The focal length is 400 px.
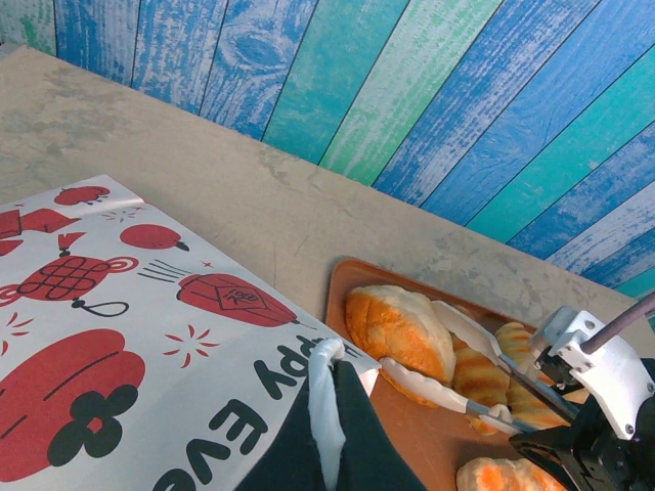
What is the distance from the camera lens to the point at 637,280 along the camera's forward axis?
0.788 meters

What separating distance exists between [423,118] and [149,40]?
1.228ft

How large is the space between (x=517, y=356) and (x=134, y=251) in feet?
1.460

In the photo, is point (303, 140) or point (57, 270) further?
point (303, 140)

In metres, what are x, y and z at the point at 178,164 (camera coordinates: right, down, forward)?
(-0.185, -0.100, 0.488)

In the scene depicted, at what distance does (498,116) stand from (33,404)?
58.5 cm

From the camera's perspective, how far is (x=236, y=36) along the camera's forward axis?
0.495m

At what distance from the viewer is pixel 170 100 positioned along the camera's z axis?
561mm

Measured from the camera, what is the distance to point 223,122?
58.2 centimetres

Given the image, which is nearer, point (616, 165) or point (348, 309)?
point (348, 309)

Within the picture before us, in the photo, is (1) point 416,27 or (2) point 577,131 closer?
(1) point 416,27

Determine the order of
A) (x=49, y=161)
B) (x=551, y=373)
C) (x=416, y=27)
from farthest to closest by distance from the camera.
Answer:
(x=416, y=27), (x=49, y=161), (x=551, y=373)

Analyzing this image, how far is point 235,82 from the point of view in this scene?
53.8 cm

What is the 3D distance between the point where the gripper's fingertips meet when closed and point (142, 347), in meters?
0.142

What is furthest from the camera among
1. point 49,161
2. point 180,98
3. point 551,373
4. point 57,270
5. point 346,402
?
point 180,98

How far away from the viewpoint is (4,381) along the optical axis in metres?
0.173

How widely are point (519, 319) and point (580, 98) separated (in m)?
0.318

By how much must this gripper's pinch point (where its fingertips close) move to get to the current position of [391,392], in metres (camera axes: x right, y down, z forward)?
(0.066, 0.123, 0.330)

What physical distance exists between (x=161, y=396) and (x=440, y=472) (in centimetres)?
32.8

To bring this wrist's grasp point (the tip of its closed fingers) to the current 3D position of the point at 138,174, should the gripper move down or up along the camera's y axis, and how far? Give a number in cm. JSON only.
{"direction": "up", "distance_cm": 11.5}

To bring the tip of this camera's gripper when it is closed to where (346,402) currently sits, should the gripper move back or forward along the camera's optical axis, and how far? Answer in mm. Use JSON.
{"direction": "back", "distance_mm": 23}

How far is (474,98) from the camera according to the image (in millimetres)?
537

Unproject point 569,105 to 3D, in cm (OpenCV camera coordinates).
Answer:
(32.5, -19.0, 53.5)

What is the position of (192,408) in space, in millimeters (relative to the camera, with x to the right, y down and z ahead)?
(-61, 73, 178)

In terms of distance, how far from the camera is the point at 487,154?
601 millimetres

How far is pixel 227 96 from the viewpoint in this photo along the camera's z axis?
0.553m

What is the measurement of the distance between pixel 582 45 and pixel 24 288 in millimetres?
606
